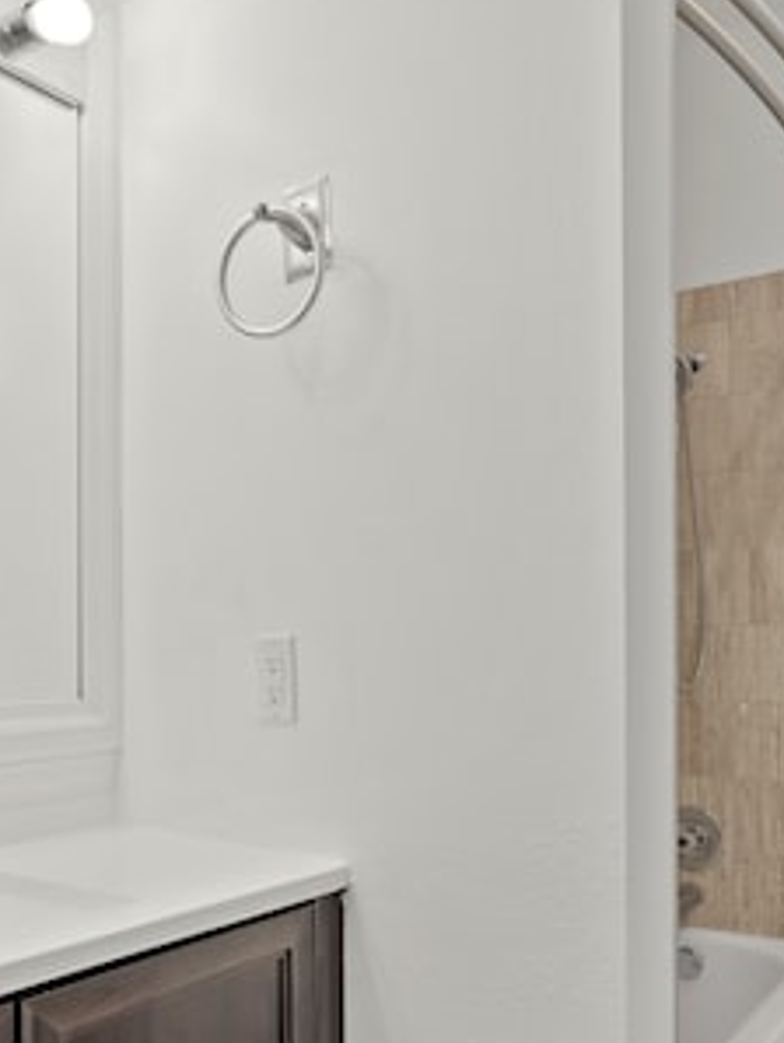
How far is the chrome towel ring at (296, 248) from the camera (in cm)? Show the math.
Edge pixels: (273, 200), (273, 339)
Physical size: about 18.9 cm
Size in pixels = 339 - 200 = 139 px
Focal length: about 1050 px
Depth = focal length * physical size / size in pixels = 1050 * 18.9 / 139 = 142.8 cm
